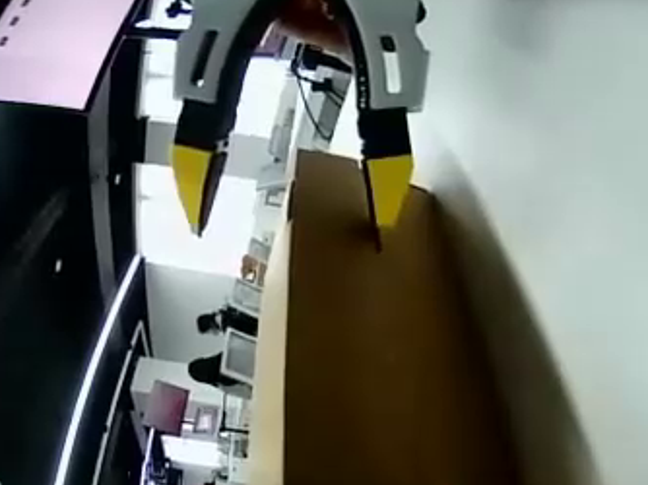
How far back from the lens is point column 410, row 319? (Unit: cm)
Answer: 17.5 cm
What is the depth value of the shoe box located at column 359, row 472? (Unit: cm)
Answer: 11.3 cm
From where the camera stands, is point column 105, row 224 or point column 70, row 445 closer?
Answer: point column 70, row 445
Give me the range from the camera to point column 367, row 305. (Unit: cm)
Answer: 17.3 cm
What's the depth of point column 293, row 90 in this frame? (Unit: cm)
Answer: 472.0 cm
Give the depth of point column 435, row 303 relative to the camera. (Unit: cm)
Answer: 18.9 cm
